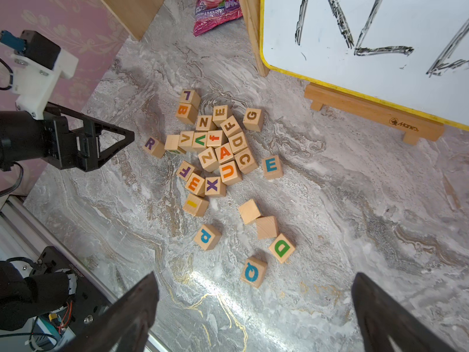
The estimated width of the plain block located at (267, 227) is 0.03 meters.
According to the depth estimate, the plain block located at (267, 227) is 0.30 meters from the camera.
